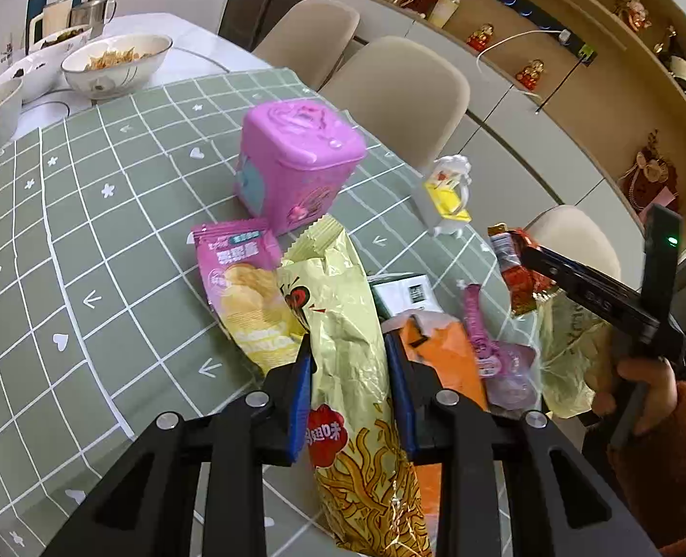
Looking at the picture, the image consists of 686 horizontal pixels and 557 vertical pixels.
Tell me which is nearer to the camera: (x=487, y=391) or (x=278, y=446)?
(x=278, y=446)

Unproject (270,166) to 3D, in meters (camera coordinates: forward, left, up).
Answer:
(0.190, 0.050, 0.076)

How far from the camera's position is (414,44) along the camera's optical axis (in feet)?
2.231

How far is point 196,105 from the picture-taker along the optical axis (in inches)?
11.98

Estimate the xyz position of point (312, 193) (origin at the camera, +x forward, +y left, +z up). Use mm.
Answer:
(217, 23, 63)

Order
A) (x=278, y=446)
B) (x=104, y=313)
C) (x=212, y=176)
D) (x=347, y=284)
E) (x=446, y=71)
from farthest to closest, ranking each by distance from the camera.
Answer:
1. (x=446, y=71)
2. (x=212, y=176)
3. (x=104, y=313)
4. (x=347, y=284)
5. (x=278, y=446)

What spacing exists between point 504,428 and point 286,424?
0.059 metres

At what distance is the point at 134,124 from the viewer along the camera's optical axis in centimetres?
25.0

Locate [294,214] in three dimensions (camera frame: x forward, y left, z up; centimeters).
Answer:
(22.6, 3.8, 4.9)

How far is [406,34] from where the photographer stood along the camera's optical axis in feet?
2.573

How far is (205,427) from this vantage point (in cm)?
7.0

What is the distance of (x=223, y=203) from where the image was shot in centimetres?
24.7

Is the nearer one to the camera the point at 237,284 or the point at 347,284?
the point at 347,284

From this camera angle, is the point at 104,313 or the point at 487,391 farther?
the point at 487,391

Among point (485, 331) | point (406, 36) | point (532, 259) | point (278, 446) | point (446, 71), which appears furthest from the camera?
point (406, 36)

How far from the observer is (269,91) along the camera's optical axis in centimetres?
38.4

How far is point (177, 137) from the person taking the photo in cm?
26.5

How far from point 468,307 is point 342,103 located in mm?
827

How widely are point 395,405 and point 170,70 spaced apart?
541mm

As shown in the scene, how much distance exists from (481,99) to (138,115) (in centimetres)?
96.0

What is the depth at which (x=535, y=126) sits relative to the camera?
0.710 meters

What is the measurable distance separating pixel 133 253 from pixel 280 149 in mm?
139

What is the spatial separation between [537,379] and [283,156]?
1.182 feet
